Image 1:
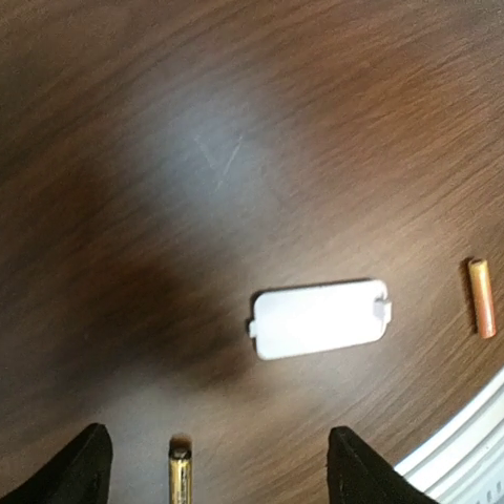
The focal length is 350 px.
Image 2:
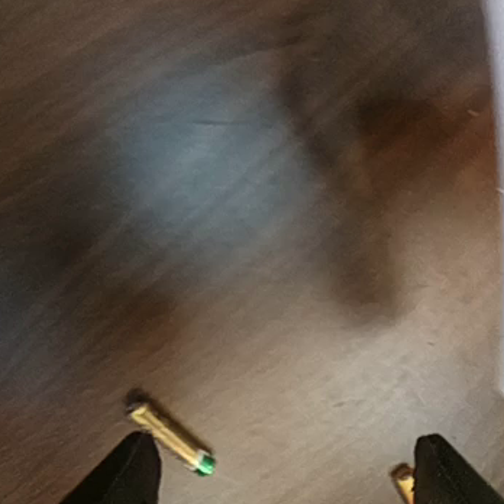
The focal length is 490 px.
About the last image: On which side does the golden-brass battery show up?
left
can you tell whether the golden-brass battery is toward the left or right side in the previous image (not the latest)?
right
